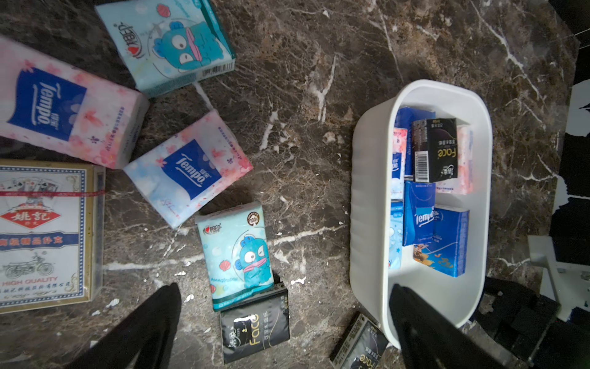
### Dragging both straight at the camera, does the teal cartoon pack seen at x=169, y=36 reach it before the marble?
Yes

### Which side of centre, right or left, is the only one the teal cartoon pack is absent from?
Right

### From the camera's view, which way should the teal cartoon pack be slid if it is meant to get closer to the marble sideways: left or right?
Right

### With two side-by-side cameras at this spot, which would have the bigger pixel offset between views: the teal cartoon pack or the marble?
The teal cartoon pack

